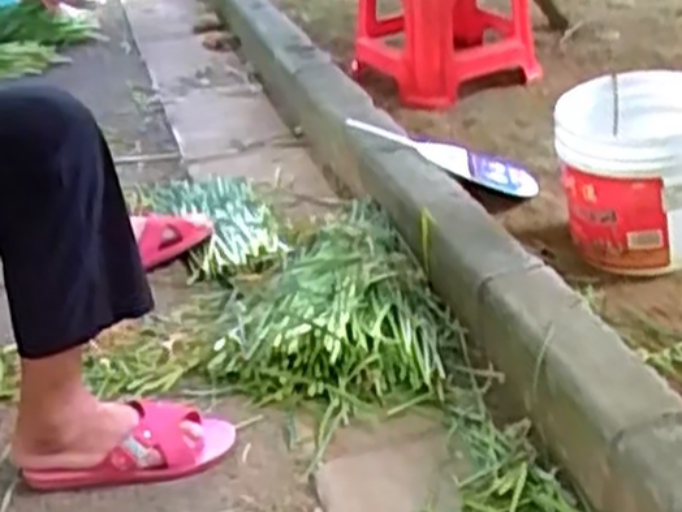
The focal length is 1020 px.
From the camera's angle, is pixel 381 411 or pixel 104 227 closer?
pixel 104 227

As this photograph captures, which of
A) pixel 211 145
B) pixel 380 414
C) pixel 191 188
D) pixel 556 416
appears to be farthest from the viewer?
pixel 211 145

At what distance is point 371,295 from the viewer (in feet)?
4.350

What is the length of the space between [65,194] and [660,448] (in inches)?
22.91

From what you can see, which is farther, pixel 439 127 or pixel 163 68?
pixel 163 68

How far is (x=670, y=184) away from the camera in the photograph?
124.6 centimetres

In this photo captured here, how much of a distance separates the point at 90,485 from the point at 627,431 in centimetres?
57.5

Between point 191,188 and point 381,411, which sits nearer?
point 381,411

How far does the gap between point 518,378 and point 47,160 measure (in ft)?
1.887

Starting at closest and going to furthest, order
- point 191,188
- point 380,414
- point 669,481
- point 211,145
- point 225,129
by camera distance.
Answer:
point 669,481 → point 380,414 → point 191,188 → point 211,145 → point 225,129

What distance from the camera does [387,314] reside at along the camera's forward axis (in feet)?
4.269

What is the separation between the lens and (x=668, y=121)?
1342mm

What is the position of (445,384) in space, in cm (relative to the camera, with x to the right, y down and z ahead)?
(12.7, 15.6, 123.2)

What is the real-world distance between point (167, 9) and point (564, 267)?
1.778 m

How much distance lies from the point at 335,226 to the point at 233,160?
1.726 ft

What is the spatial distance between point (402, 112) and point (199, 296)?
576 millimetres

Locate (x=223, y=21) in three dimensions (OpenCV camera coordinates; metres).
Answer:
(-0.280, -0.559, 2.476)

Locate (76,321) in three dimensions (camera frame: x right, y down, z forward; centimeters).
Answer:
(-26.5, 6.5, 103.5)

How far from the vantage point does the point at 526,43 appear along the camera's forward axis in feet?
6.533

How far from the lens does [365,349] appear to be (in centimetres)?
125.3

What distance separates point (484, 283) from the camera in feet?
4.039

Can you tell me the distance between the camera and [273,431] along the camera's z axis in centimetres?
120.9

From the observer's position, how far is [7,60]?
223.3cm
